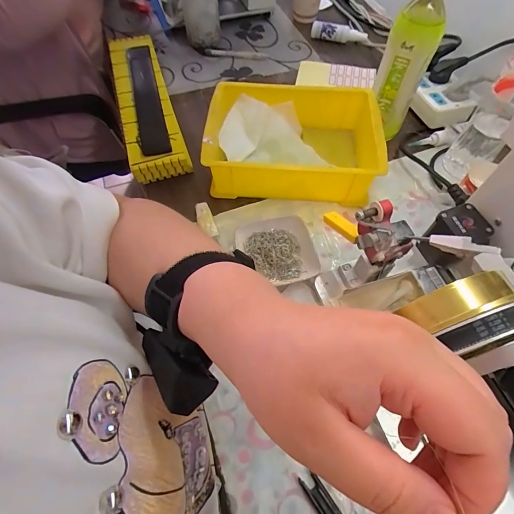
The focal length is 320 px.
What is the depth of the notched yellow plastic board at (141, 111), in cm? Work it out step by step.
Endpoints: (128, 37), (164, 179)
Physical span ≈ 24.8 cm
Span in the image = √((164 - 128)² + (179 - 37)²) = 146 px
Depth = focal length · physical span / span in the image = 320 · 24.8 / 146 = 54.4 cm
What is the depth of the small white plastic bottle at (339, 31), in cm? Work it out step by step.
Endpoints: (311, 28), (368, 38)
Physical span ≈ 11.9 cm
Span in the image = √((368 - 311)² + (38 - 28)²) = 58 px
Depth = focal length · physical span / span in the image = 320 · 11.9 / 58 = 65.7 cm
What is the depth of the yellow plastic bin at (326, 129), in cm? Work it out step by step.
Endpoints: (202, 139), (387, 149)
Physical span ≈ 28.3 cm
Span in the image = √((387 - 202)² + (149 - 139)²) = 185 px
Depth = focal length · physical span / span in the image = 320 · 28.3 / 185 = 49.0 cm
